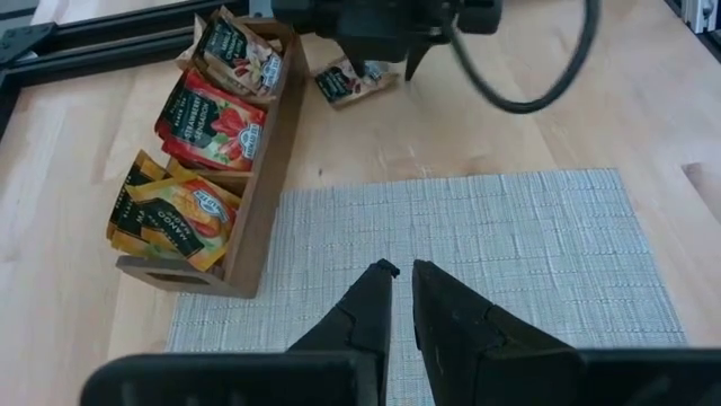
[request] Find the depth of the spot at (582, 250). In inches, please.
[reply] ~10.6 inches
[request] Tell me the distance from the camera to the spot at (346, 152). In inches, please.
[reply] ~13.0 inches
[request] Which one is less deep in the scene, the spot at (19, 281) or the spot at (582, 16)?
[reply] the spot at (19, 281)
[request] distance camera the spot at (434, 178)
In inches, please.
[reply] ~12.2 inches
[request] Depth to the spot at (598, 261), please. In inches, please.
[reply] ~10.4 inches
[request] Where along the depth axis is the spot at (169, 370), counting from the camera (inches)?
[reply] ~1.4 inches
